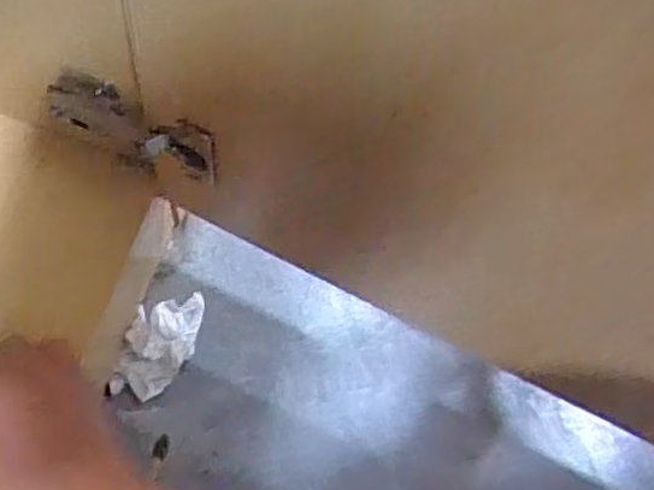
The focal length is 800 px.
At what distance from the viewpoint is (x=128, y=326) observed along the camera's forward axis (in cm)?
55.5

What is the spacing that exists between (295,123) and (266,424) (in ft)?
1.142

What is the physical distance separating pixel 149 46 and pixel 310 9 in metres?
0.169

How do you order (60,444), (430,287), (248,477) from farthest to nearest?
(430,287)
(248,477)
(60,444)

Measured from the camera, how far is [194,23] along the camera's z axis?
81.2 centimetres

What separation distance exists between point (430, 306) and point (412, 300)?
0.080 ft

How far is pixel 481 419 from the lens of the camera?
0.567 metres

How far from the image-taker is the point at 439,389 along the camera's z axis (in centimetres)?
57.1

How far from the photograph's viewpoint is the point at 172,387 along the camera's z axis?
1.817ft

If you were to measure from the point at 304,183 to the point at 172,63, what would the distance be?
183 millimetres

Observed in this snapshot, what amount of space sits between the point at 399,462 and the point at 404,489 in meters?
0.018

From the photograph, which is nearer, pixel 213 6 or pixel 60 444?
pixel 60 444

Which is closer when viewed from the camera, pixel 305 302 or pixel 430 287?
pixel 305 302

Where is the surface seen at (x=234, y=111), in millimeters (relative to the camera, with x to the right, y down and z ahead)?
(-95, -136, 814)

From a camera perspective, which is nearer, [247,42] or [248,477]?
[248,477]

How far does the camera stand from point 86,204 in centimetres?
49.3

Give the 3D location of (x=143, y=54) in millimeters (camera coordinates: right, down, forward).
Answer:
(-187, -194, 810)

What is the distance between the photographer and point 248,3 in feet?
2.640

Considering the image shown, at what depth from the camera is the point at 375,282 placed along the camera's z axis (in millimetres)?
784

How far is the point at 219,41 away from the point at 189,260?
31.9cm

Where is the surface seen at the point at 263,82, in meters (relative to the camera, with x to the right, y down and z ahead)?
(-0.065, -0.165, 0.810)

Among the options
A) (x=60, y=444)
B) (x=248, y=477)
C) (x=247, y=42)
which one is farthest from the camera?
(x=247, y=42)

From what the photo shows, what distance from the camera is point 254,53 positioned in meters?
0.807
